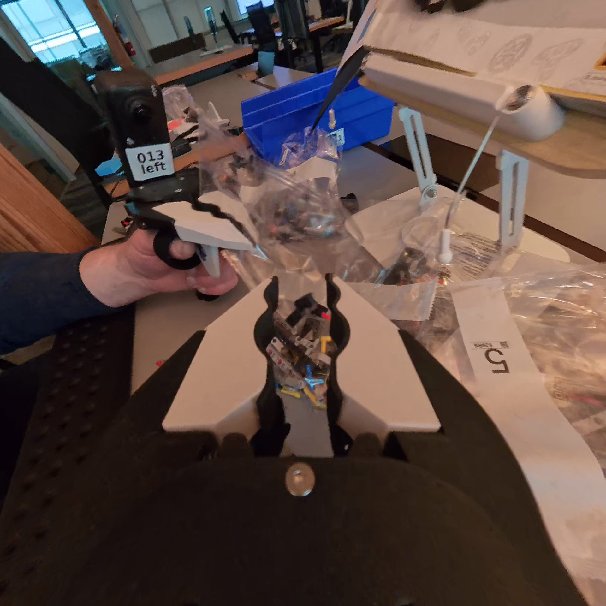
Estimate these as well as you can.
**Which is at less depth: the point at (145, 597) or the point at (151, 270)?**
the point at (145, 597)

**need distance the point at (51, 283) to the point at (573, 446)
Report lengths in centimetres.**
49.4 cm

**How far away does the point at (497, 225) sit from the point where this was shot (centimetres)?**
31.7 cm

